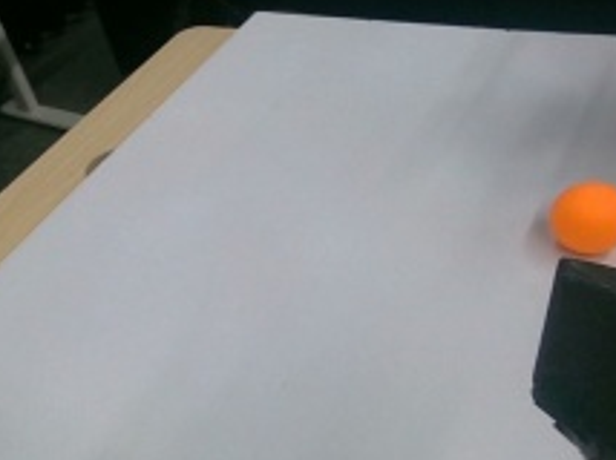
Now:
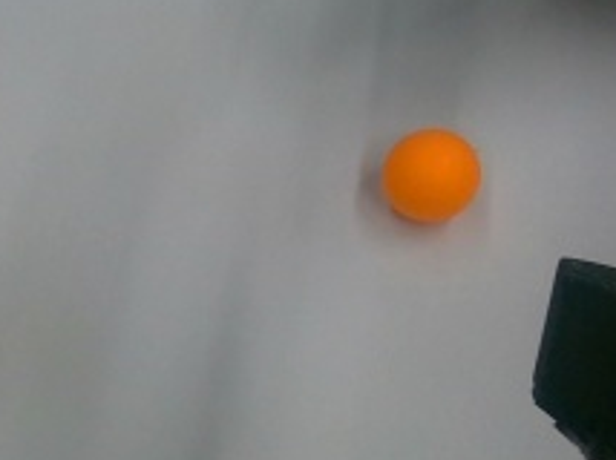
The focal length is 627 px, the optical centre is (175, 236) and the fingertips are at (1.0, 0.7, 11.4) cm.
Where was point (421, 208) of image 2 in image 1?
[580, 240]
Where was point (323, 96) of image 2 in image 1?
[514, 168]
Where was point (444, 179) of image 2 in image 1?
[602, 217]
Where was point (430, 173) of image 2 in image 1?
[590, 212]
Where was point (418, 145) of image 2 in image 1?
[583, 192]
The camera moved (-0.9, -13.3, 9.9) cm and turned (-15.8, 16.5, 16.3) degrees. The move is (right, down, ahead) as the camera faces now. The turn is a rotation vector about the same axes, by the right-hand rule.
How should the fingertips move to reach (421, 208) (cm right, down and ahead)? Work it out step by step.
Match in image 1: (580, 240)
Lens distortion: small
With the camera's turn undone = (580, 240) rotated by (15.8, -16.5, -16.3) degrees = (338, -9)
Parallax in y = -9 - 208 = -217 px
Pixels from centre = -9 - 236 = -245 px
Depth = (focal length × move down - pixels from centre × move ahead) / parallax = (627 × (-13.3) - (-245) × 9.9) / (-217) = (-8339.1 - (-2425.5)) / (-217) = -5913.6 / (-217) = 27.3 cm
Right of the camera = (x - centre x) × depth / focal length = (421 - 175) × 27.3 / 627 = 10.7 cm
Down from the camera = (y - centre y) × depth / focal length = (208 - 236) × 27.3 / 627 = -1.2 cm
Offset = (right, down, depth) - fingertips = (10.7, -1.2, 27.3) - (1.0, 0.7, 11.4) = (9.7, -1.9, 15.9) cm
Between the fingers? no
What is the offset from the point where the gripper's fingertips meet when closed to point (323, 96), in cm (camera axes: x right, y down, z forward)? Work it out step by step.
Match in image 1: (514, 168)
Lens distortion: small
With the camera's turn undone = (514, 168) rotated by (15.8, -16.5, -16.3) degrees = (272, -68)
Parallax in y = -68 - 96 = -164 px
Pixels from centre = -68 - 236 = -304 px
Depth = (focal length × move down - pixels from centre × move ahead) / parallax = (627 × (-13.3) - (-304) × 9.9) / (-164) = (-8339.1 - (-3009.6)) / (-164) = -5329.5 / (-164) = 32.5 cm
Right of the camera = (x - centre x) × depth / focal length = (323 - 175) × 32.5 / 627 = 7.7 cm
Down from the camera = (y - centre y) × depth / focal length = (96 - 236) × 32.5 / 627 = -7.3 cm
Offset = (right, down, depth) - fingertips = (7.7, -7.3, 32.5) - (1.0, 0.7, 11.4) = (6.7, -8.0, 21.1) cm
Between the fingers? no
